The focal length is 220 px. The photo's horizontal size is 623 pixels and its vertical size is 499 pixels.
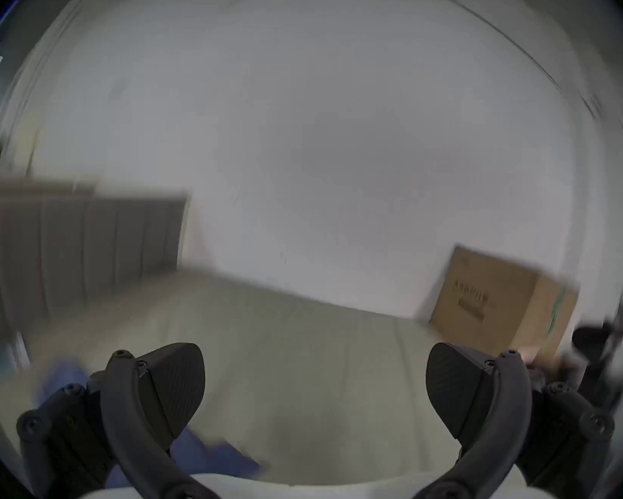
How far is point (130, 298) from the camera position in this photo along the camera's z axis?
662 mm

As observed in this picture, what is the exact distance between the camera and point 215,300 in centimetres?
87.0

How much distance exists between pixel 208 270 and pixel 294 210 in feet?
1.889

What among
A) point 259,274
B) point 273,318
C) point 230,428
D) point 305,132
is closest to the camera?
point 230,428

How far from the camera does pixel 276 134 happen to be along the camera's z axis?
98.2cm

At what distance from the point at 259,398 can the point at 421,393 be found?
453mm

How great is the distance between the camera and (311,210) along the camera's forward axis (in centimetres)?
105.0

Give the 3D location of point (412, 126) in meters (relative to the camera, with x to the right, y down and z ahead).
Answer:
(0.537, -0.659, 0.954)

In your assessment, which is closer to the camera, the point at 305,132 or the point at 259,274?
the point at 305,132

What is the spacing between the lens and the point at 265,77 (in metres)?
0.920

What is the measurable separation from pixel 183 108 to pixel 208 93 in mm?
175

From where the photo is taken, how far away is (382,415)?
412 mm

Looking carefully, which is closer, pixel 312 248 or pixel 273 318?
pixel 273 318

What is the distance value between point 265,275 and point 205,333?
51.0 cm

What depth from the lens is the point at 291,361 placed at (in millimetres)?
592

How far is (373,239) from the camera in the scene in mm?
1070

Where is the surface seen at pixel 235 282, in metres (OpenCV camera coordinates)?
(-0.407, 0.179, 1.113)

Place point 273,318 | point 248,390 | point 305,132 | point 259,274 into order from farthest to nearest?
point 259,274, point 305,132, point 273,318, point 248,390

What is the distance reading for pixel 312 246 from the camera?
1.079 meters

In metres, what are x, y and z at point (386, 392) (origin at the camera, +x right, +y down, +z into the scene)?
(0.209, 0.401, 0.498)

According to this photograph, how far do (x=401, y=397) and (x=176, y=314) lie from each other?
78.5 cm

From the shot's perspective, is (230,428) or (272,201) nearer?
(230,428)

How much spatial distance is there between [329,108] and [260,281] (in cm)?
96.6
